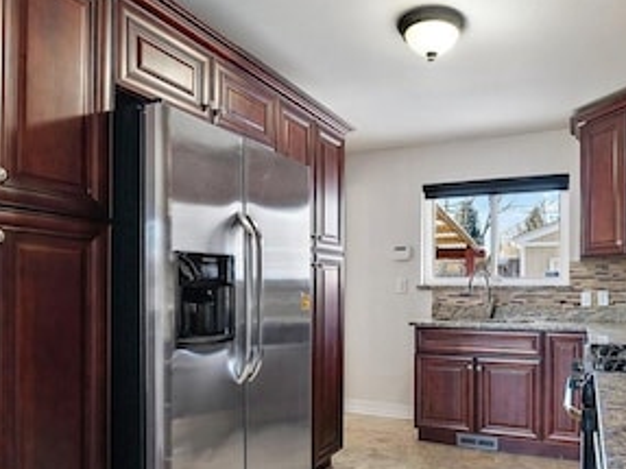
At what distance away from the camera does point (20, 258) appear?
1637 millimetres

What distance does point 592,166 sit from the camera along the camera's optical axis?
10.4 ft

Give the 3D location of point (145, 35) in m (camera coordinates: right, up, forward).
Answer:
(-0.57, 0.70, 2.12)

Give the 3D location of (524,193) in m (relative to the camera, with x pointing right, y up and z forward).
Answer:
(1.69, 0.31, 3.92)

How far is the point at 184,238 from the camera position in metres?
1.86

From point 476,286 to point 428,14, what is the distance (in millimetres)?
2395

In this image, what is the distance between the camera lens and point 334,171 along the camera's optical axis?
11.2ft

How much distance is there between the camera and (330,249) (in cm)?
319

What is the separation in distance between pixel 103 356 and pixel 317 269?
1419mm

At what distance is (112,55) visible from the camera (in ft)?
6.51

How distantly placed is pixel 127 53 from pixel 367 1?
913 mm

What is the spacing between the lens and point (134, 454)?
177 centimetres

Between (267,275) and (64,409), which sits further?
(267,275)

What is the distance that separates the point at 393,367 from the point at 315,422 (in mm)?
1542

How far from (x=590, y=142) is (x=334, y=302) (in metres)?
1.94

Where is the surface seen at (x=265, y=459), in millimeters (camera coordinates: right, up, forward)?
(-172, -919, 2113)

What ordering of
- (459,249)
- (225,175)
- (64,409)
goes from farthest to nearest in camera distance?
1. (459,249)
2. (225,175)
3. (64,409)

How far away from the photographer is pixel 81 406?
1750 mm

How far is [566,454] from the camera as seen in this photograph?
3.08 meters

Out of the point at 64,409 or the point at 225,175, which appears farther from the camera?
the point at 225,175

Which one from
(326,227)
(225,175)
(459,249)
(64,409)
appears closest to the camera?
(64,409)

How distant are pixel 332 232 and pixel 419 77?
1.02 metres

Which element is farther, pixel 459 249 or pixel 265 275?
pixel 459 249
